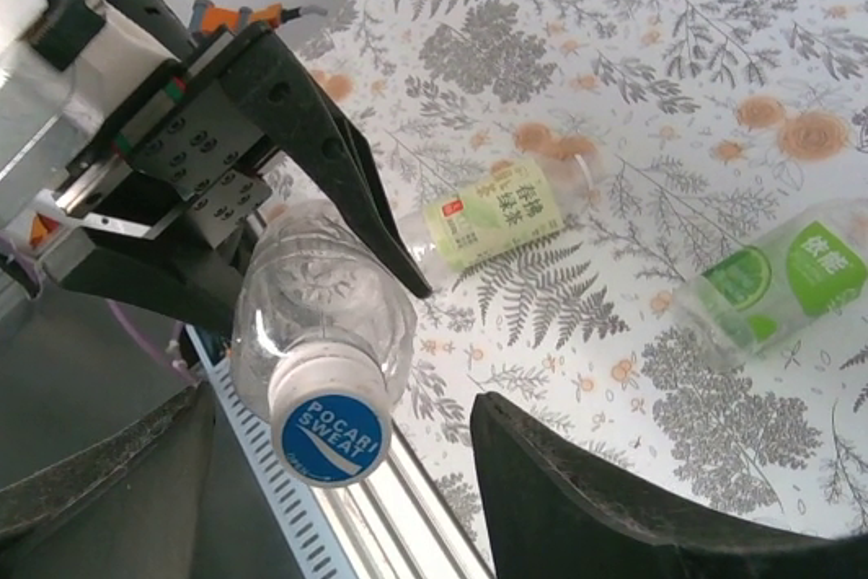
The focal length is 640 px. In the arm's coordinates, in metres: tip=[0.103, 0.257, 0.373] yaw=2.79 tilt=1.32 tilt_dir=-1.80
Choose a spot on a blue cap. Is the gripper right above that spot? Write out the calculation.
Blue cap: at (333, 434)
Going straight down, the gripper lands at: (344, 402)
Offset right in the picture ≈ -0.005 m
Offset up in the picture ≈ -0.006 m
Picture right, in the arm's axes = (cos(yaw), sin(yaw)) = (cos(2.79), sin(2.79)) = (-0.939, 0.344)
Picture up, in the arm's axes = (-sin(yaw), cos(yaw)) = (-0.344, -0.939)
Move = offset right × picture right + offset up × picture up = -0.005 × (-0.939, 0.344) + (-0.006) × (-0.344, -0.939) = (0.007, 0.004) m
Goal = tip + move = (0.103, 0.257) + (0.007, 0.004) = (0.110, 0.261) m
Distance to move = √(0.007² + 0.004²) = 0.008 m
Lined up (within 0.02 m)? 0.008 < 0.02, so yes
